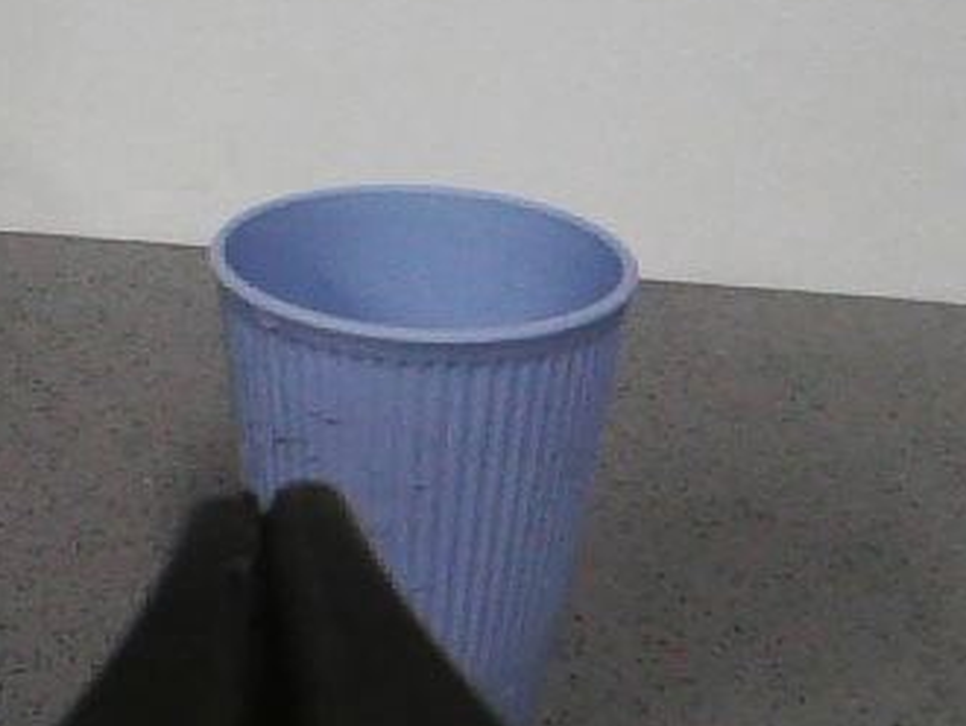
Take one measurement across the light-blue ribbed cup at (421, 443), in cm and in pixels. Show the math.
True size: about 6.8 cm
Edge pixels: (235, 404), (590, 480)
Apparent size = sqrt((590 - 235)^2 + (480 - 404)^2) = 363 px
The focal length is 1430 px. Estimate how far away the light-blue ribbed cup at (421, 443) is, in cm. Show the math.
Distance from the camera = focal length * true size / apparent size = 1430 * 6.8 / 363 = 26.8 cm
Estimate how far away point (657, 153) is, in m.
0.55
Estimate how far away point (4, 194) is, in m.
0.60
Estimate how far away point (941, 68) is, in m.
0.52
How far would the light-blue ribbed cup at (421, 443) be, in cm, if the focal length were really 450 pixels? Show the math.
Distance from the camera = focal length * true size / apparent size = 450 * 6.8 / 363 = 8.4 cm
